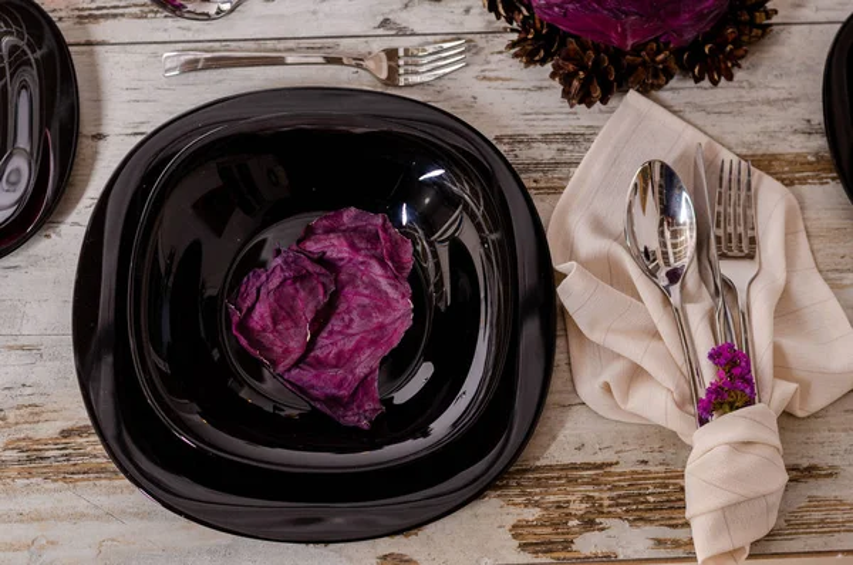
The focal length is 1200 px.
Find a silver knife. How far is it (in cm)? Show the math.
Position in the image: (710, 252)
Endpoints: (697, 144), (722, 342)
Span in the image = √((722 − 697)² + (342 − 144)²) = 200 px
Real span ≈ 11.2 cm
Depth = focal length × real span ÷ span in the image = 1200 × 11.2 ÷ 200 = 67.2 cm
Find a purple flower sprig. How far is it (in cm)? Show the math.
Position in the image: (728, 383)
Endpoints: (705, 423), (737, 349)
Span in the image = √((737 − 705)² + (423 − 349)²) = 81 px
Real span ≈ 4.2 cm
Depth = focal length × real span ÷ span in the image = 1200 × 4.2 ÷ 81 = 62.2 cm
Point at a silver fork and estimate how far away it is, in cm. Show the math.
Position in the image: (377, 63)
Endpoints: (164, 60), (462, 63)
Span in the image = √((462 − 164)² + (63 − 60)²) = 298 px
Real span ≈ 17.8 cm
Depth = focal length × real span ÷ span in the image = 1200 × 17.8 ÷ 298 = 71.7 cm
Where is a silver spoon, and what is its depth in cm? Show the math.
Position in the image: (666, 244)
Endpoints: (648, 161), (700, 423)
Span in the image = √((700 − 648)² + (423 − 161)²) = 267 px
Real span ≈ 14.9 cm
Depth = focal length × real span ÷ span in the image = 1200 × 14.9 ÷ 267 = 67.0 cm
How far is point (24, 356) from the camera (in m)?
0.672
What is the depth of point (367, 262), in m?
0.673
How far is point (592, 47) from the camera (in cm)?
69.4
